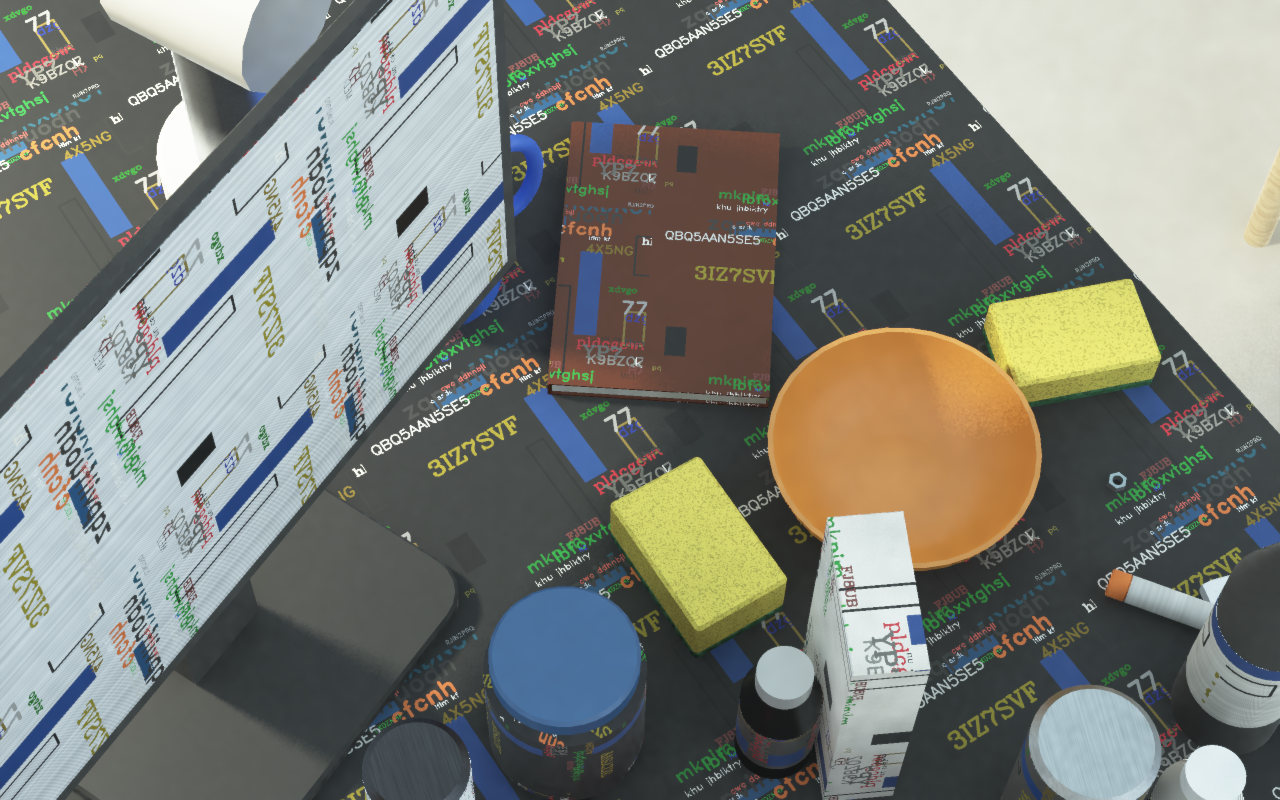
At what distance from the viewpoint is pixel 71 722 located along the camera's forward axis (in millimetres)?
1192

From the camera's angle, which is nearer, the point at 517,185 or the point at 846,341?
the point at 846,341

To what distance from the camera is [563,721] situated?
122.8 cm

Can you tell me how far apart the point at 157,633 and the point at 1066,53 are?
1711mm

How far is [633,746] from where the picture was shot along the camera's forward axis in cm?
129.7

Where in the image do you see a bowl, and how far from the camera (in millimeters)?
[907, 441], 1426 millimeters

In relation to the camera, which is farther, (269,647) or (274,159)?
(269,647)

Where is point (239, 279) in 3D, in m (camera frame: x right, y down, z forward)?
(-0.181, -0.055, 1.102)

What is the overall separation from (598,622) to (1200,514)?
1.254 ft

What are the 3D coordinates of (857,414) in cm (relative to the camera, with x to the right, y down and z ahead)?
(12.8, 0.9, 143.0)

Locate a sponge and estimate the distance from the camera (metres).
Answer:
[697,557], 1.347 metres

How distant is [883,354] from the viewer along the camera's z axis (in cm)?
142.3

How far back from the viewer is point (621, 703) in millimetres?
1236

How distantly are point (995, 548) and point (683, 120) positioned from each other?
34.9 centimetres

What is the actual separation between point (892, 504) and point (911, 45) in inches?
13.30

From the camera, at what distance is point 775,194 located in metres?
1.502

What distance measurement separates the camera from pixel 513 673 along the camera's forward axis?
1240 millimetres

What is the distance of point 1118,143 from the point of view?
2638 millimetres

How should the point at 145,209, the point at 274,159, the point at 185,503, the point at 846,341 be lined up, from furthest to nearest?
the point at 145,209 > the point at 846,341 > the point at 185,503 > the point at 274,159
